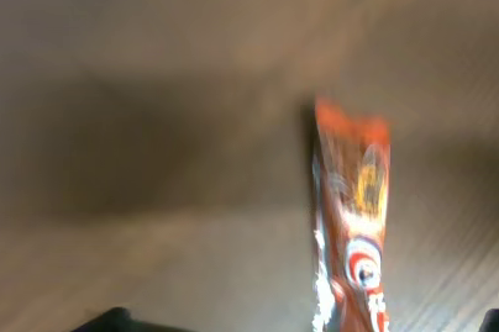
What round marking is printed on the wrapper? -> Red and white rings
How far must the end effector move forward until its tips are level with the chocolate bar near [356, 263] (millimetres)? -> 135 mm
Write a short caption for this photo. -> Wrapped snack bar on a brown surface
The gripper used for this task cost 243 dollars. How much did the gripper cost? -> 243 dollars
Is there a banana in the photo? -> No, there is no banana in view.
